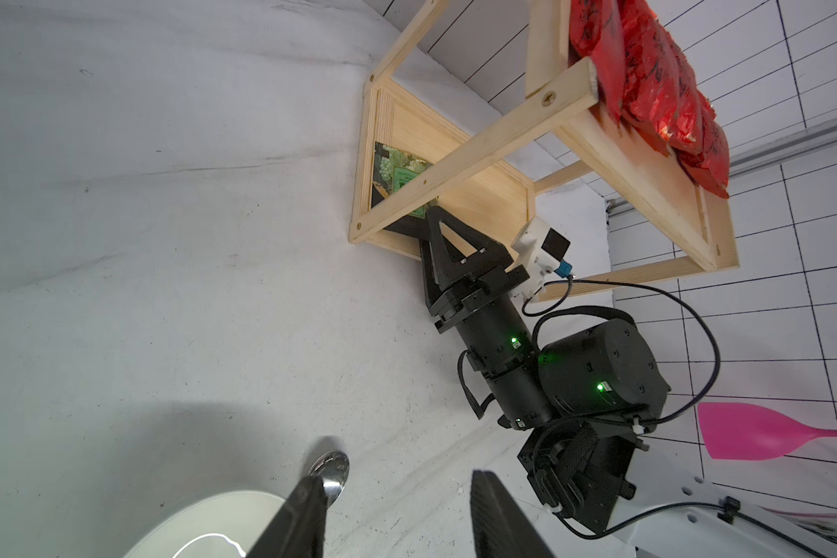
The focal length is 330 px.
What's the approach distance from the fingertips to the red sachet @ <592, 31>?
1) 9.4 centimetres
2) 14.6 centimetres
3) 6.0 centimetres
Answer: 2) 14.6 centimetres
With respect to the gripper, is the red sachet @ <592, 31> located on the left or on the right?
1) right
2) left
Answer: 1) right
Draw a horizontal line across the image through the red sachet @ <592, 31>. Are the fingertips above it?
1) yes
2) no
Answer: 2) no
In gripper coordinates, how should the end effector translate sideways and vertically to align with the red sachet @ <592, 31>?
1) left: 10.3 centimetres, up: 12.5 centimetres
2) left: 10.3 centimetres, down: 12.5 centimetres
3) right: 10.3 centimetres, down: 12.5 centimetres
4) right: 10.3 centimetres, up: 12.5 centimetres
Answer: 4) right: 10.3 centimetres, up: 12.5 centimetres
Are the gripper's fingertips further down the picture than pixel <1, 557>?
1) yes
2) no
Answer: 2) no
